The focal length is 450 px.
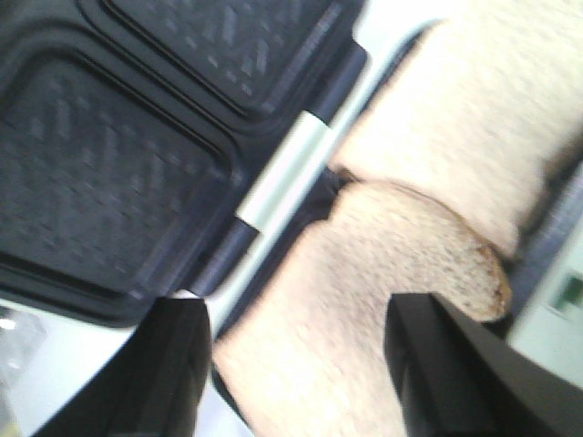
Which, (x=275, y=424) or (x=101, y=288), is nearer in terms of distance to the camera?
(x=275, y=424)

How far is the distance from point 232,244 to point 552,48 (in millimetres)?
176

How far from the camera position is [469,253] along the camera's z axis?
16.2cm

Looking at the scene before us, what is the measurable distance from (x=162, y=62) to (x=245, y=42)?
0.146 ft

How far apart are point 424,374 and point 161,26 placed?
0.597 feet

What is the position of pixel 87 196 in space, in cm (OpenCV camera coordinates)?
(-9.2, -0.6, 20.7)

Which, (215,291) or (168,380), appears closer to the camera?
(168,380)

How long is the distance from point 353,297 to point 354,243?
2.3cm

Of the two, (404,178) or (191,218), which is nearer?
(404,178)

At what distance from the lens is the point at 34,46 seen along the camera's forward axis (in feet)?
0.576

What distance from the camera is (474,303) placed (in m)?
0.157

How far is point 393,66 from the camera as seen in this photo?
0.788 feet

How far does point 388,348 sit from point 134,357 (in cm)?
5.7

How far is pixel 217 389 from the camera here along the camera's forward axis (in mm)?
236

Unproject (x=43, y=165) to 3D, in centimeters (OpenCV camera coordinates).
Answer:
(-10.4, -1.8, 19.2)

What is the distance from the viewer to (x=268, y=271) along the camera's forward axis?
251mm

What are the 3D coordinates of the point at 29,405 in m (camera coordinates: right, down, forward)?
(-0.236, 0.179, 0.411)

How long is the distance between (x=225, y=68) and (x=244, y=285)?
117mm

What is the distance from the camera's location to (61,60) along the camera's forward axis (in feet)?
0.598

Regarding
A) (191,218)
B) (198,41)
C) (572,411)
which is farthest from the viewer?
(191,218)

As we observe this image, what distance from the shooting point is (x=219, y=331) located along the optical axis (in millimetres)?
251

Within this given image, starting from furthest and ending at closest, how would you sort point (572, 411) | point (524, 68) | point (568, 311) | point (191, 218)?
1. point (191, 218)
2. point (524, 68)
3. point (568, 311)
4. point (572, 411)

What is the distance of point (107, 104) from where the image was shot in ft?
0.648
